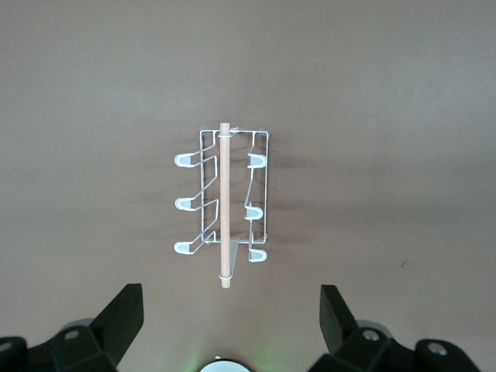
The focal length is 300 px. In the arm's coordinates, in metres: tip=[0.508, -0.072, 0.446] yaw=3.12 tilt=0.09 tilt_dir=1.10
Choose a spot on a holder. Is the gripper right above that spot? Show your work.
Holder: at (255, 212)
Spot straight below the gripper: (253, 183)
Gap right in the picture ≈ 0.005 m
Gap up in the picture ≈ -0.022 m
Picture right, in the arm's axes = (cos(yaw), sin(yaw)) = (cos(3.12), sin(3.12)) = (-1.000, 0.022)
Picture up, in the arm's axes = (-sin(yaw), cos(yaw)) = (-0.022, -1.000)
Move = gap right × picture right + gap up × picture up = 0.005 × (-1.000, 0.022) + (-0.022) × (-0.022, -1.000) = (-0.005, 0.022) m
Goal = tip + move = (0.508, -0.072) + (-0.005, 0.022) = (0.503, -0.050) m
Length of the move = √((-0.005)² + 0.022²) = 0.023 m
Lined up (within 0.02 m)? 0.023 ≥ 0.02, so no
